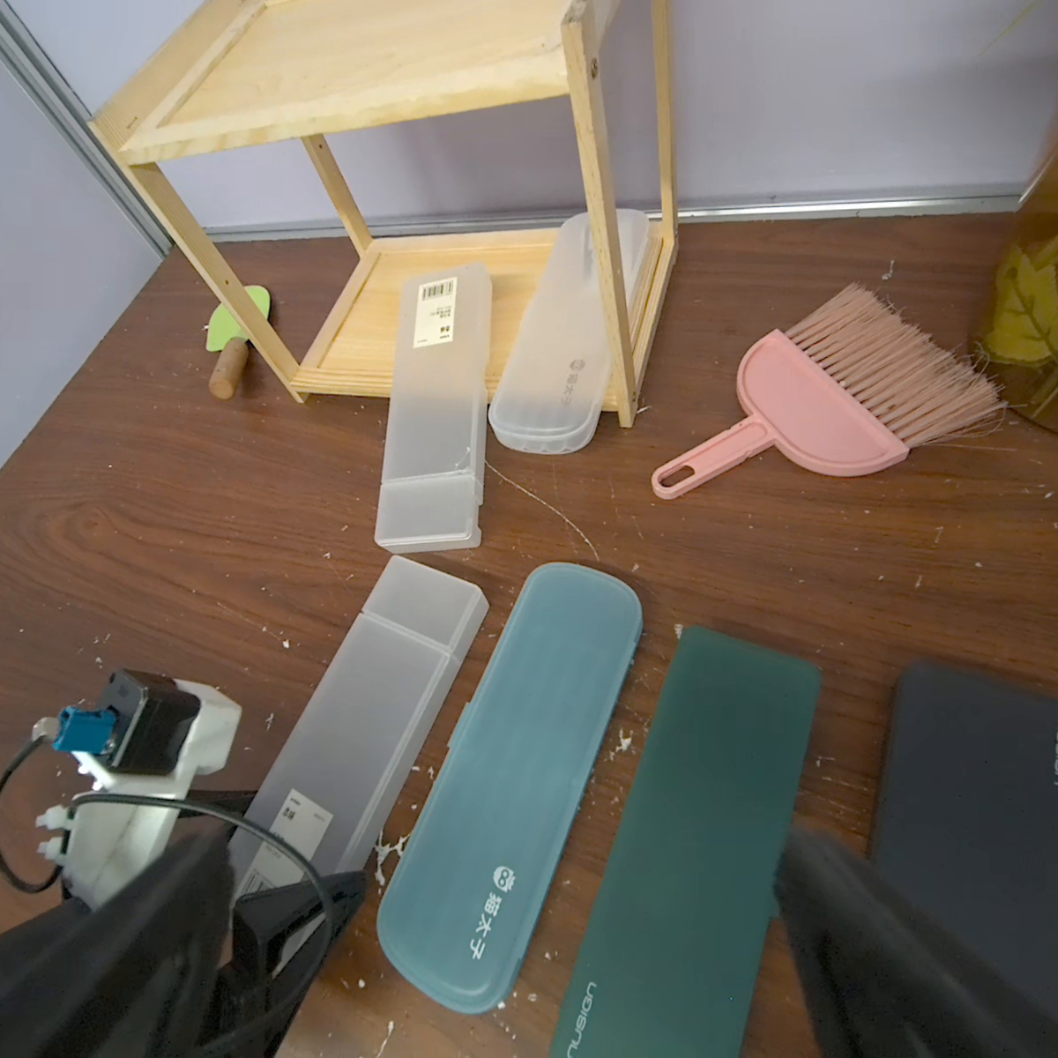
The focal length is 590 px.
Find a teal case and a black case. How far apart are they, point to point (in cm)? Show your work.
Teal case: pixel (468, 887), depth ~ 29.9 cm
Black case: pixel (979, 843), depth ~ 24.5 cm
Difference across the image ~ 21.7 cm
Depth difference = 29.9 - 24.5 = 5.4 cm
Distance = sqrt(difference across the image**2 + depth difference**2) = sqrt(21.7**2 + 5.4**2) = 22.4 cm
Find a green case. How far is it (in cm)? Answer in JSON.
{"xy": [674, 942], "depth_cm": 26.0}
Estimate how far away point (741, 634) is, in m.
0.339
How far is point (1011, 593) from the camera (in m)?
0.309
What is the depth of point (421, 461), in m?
0.437
